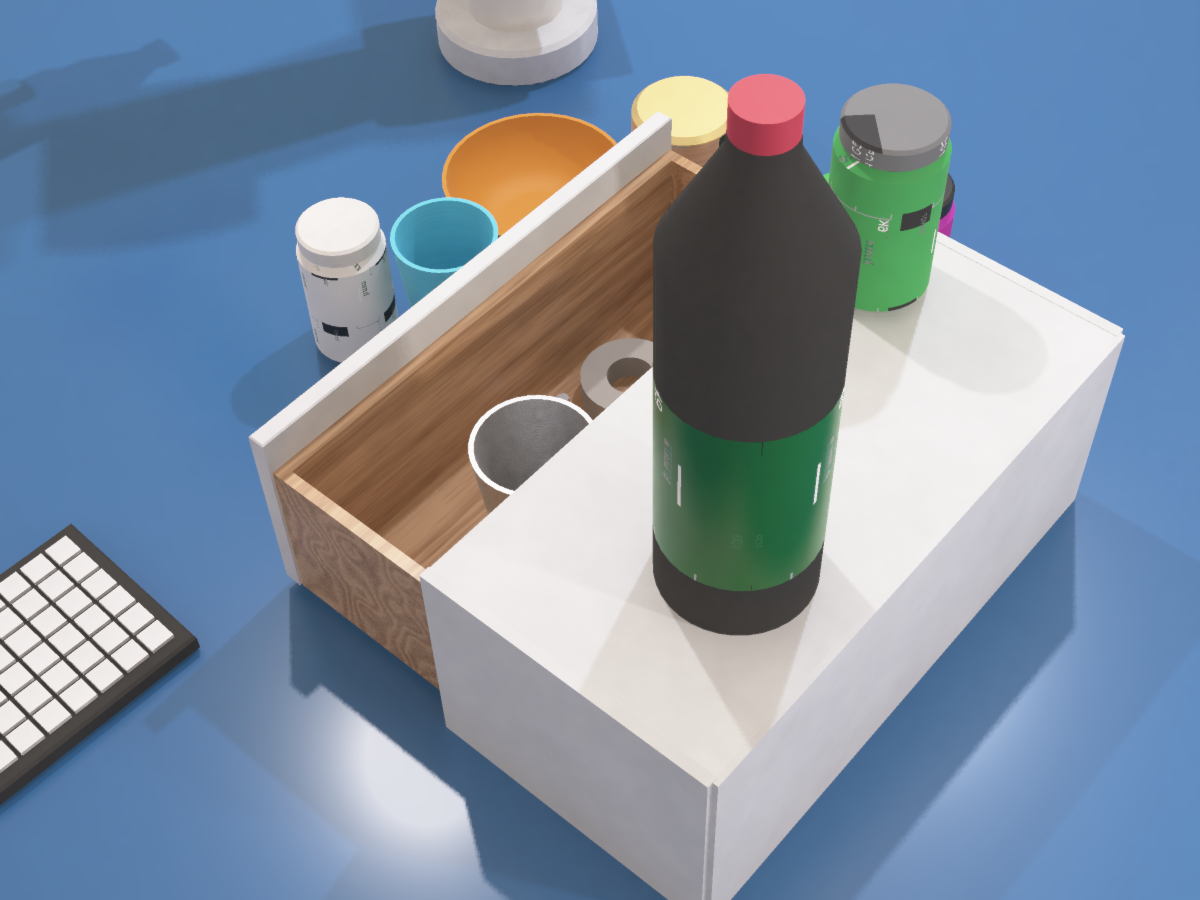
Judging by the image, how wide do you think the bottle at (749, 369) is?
84 millimetres
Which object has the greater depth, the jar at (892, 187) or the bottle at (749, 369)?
The jar
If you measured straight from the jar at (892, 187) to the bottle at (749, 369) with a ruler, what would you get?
259 millimetres
